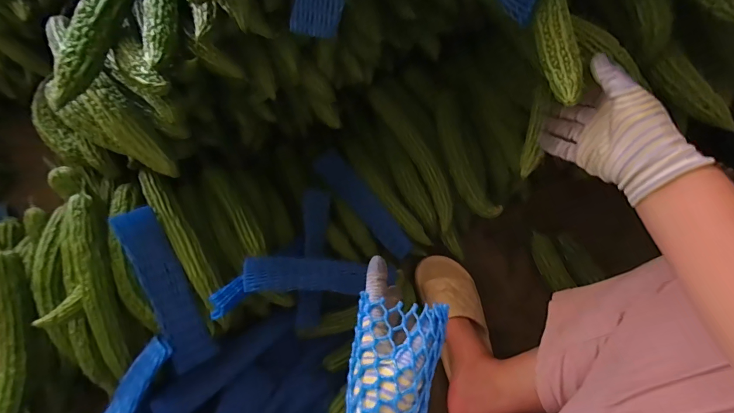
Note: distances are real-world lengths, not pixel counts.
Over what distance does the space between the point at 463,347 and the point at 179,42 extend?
0.59m

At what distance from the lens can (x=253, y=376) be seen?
1.886 feet

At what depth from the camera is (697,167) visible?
0.979 ft

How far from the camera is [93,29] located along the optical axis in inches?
18.28

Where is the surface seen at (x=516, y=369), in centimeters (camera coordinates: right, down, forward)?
(20.7, 22.5, 50.8)

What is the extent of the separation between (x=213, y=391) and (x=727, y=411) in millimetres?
591

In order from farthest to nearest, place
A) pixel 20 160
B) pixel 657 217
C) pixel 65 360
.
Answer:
pixel 20 160, pixel 65 360, pixel 657 217

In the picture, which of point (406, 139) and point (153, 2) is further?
point (406, 139)

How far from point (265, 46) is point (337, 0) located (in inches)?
6.81

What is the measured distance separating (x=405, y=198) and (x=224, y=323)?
36.4 centimetres

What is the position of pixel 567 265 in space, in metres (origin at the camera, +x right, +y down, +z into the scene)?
(0.364, 0.108, 0.666)

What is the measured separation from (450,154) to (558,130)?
23.7cm

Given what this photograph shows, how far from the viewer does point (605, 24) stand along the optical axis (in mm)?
499

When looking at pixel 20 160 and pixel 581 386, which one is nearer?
pixel 581 386

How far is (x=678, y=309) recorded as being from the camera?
363mm

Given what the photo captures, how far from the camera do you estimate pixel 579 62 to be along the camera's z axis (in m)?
0.38

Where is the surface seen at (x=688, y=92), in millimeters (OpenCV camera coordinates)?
(396, -140, 452)

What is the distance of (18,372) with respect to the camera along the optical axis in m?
0.53

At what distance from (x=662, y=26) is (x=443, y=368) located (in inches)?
22.58

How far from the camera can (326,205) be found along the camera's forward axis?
0.67 meters

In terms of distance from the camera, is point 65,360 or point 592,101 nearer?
point 592,101

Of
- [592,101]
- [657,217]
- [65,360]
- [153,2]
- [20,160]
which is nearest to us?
[657,217]

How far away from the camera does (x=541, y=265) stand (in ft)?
2.20
